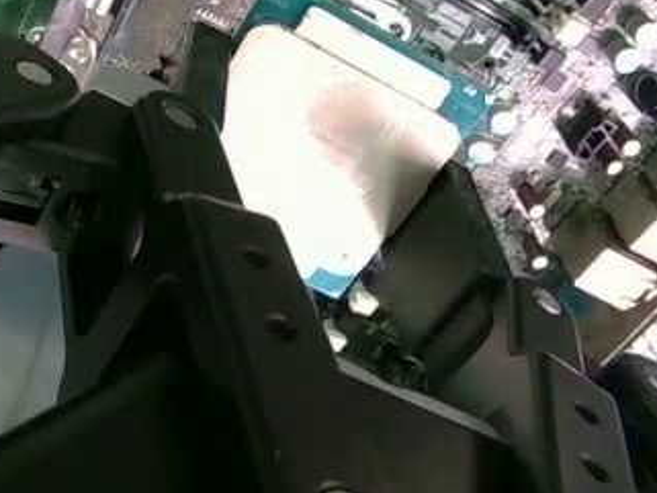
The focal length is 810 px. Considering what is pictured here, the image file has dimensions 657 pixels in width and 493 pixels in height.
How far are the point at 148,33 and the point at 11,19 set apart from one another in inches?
1.69

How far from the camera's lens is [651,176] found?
0.273 m

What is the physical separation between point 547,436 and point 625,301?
19.9 centimetres

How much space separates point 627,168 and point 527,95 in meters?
0.047

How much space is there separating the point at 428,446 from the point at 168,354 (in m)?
0.030

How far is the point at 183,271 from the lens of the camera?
3.38 inches

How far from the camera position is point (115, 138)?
11.0 cm

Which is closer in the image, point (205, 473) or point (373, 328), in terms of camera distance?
point (205, 473)

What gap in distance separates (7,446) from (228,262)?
0.029 meters

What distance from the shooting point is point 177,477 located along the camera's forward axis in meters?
0.071

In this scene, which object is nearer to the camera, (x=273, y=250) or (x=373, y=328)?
(x=273, y=250)

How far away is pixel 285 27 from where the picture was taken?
0.136 m

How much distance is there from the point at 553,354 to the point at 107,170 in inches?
2.55

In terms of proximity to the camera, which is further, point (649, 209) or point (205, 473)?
point (649, 209)

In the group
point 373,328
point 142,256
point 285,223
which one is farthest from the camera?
point 373,328

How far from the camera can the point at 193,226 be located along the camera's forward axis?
0.290 feet

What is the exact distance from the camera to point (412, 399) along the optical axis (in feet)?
0.316

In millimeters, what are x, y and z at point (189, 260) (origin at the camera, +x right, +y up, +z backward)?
(-15, -1, -86)

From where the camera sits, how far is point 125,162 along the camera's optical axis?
0.107 meters

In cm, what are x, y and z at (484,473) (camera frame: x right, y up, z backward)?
(1.7, -2.4, -9.1)

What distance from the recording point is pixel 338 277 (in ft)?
0.548

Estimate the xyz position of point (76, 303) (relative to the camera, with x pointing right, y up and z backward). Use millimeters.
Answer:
(-34, -8, -109)

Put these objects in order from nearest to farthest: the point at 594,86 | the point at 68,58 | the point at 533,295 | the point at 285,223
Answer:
the point at 533,295 → the point at 285,223 → the point at 68,58 → the point at 594,86
